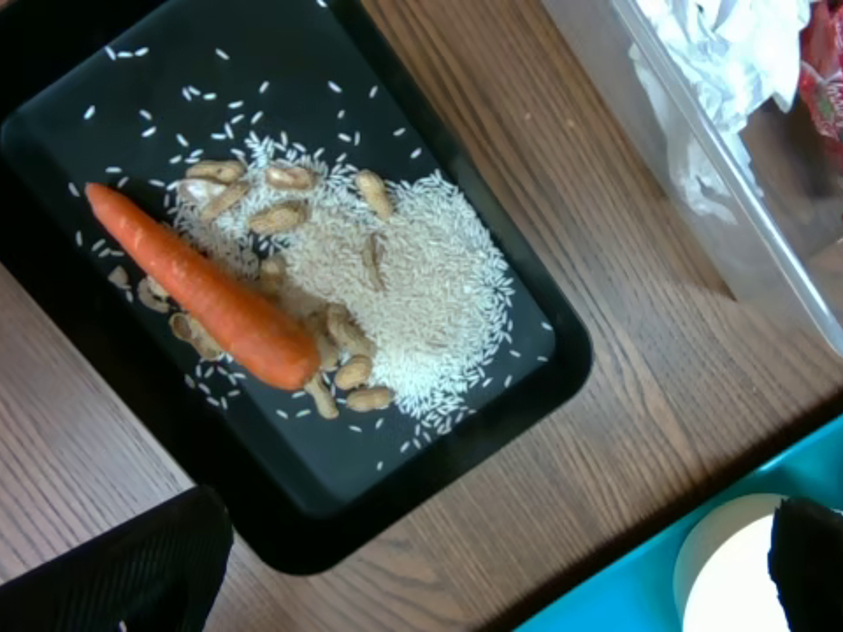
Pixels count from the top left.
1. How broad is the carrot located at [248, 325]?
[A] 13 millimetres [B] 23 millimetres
B
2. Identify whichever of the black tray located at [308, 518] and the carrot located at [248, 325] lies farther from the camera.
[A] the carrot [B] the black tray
B
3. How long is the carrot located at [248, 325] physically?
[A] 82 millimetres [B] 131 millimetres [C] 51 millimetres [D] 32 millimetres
B
